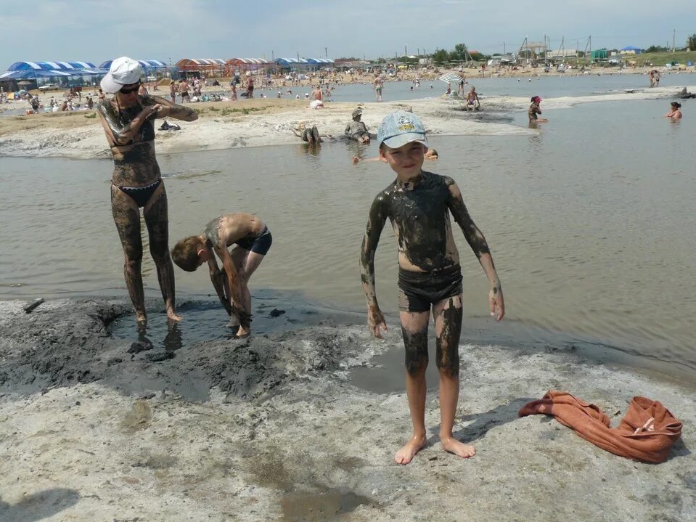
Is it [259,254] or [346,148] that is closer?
[259,254]

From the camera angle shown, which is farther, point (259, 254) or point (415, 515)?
point (259, 254)

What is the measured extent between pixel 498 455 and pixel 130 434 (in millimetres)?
2191

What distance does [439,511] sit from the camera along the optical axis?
2932mm

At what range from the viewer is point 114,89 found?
520 cm

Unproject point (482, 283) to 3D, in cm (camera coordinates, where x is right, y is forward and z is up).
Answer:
(141, 656, -23)

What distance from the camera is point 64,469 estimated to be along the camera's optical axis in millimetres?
3425

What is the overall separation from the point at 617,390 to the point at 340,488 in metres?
2.09

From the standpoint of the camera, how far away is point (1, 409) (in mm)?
4339

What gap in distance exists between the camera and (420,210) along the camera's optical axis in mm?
3242

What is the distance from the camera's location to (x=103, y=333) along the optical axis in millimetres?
5714

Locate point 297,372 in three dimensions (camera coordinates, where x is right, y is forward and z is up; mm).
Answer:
(-375, 4707, -833)

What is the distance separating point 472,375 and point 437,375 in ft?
1.00

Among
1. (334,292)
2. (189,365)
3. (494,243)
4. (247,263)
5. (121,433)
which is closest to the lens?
(121,433)

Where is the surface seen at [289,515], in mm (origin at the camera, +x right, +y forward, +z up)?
(-282, 3047, -1236)

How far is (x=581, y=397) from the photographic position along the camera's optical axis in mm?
4067

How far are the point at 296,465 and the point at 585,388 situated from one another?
205cm

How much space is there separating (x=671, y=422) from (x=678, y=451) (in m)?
0.16

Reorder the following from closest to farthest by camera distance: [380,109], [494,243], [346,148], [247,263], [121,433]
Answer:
[121,433] → [247,263] → [494,243] → [346,148] → [380,109]

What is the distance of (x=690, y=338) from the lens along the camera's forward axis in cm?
516

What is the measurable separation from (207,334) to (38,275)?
342cm

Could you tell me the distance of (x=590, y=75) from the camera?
77.8 metres

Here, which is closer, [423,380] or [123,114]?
[423,380]
